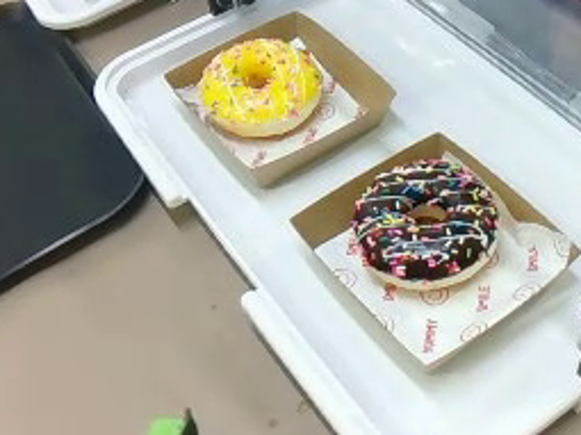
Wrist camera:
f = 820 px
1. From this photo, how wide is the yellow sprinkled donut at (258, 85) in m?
0.09 m.
